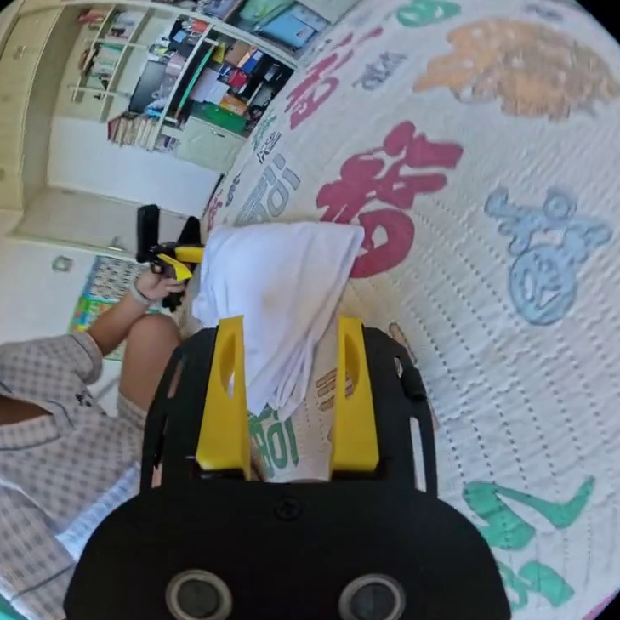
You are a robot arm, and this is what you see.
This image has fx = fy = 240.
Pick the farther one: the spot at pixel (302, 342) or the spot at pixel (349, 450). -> The spot at pixel (302, 342)
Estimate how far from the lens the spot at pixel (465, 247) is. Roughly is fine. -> 12 cm
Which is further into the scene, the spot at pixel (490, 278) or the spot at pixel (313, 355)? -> The spot at pixel (313, 355)
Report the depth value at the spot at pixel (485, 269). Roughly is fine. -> 11 cm
